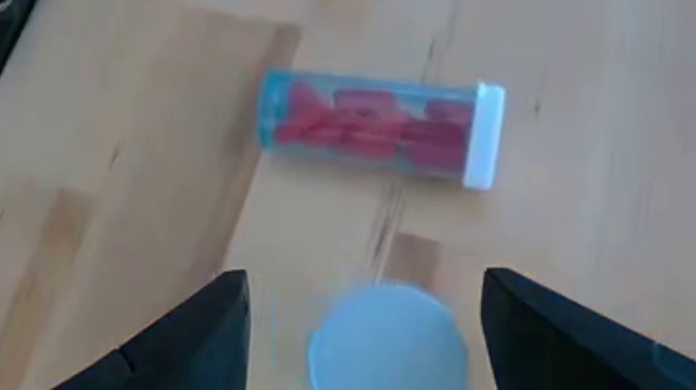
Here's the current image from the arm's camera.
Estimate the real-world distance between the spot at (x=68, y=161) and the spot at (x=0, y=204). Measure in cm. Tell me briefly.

I get 2.4 centimetres.

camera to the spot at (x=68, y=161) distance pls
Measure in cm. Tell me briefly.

Approximately 18.1 centimetres.

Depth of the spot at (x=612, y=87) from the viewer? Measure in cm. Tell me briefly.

It's 17.4 centimetres away.

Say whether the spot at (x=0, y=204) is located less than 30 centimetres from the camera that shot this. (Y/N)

Y

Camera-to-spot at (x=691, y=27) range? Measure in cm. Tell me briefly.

The camera is 17.8 centimetres from the spot at (x=691, y=27).

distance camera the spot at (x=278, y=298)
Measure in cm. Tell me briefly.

Estimated at 16.3 centimetres.

